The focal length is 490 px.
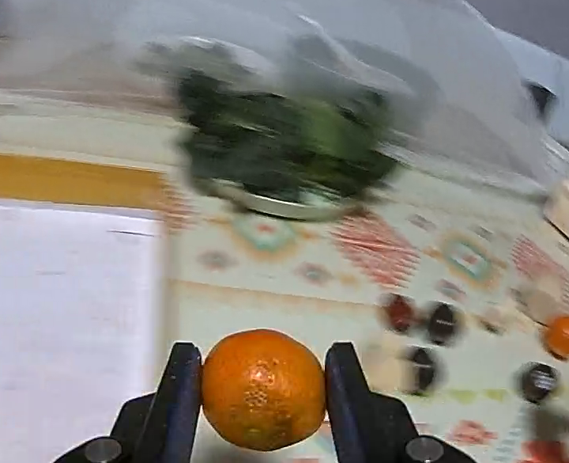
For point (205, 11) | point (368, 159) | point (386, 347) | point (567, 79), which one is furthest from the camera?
point (567, 79)

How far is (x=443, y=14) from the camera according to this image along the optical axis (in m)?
0.530

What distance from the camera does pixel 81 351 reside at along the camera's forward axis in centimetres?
24.8

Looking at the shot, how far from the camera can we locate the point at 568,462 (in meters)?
0.255

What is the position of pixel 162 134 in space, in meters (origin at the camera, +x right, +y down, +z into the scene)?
(-0.120, -0.096, 0.461)

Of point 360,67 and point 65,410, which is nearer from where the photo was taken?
point 65,410

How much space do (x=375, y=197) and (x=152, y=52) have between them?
1.040 ft

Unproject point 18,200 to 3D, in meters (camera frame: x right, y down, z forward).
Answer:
(-0.197, -0.023, 0.321)

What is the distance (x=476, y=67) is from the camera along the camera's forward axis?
0.530 m

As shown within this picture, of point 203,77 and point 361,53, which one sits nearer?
point 203,77

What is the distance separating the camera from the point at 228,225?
37.3 cm

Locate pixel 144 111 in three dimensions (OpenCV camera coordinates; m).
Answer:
(-0.147, -0.126, 0.488)

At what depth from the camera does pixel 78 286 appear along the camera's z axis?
284mm

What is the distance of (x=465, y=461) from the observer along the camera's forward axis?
0.075 meters

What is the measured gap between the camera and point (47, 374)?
0.229 metres

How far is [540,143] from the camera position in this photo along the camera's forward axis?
1.697 feet

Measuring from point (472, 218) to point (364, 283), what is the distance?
187 millimetres

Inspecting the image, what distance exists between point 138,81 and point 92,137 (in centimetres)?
9.4

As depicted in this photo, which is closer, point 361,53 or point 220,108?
point 220,108

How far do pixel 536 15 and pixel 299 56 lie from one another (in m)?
1.364

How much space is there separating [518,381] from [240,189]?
0.255 meters

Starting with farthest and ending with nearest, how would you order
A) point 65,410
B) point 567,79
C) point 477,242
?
point 567,79, point 477,242, point 65,410

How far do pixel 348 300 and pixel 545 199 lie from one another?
35.3 centimetres
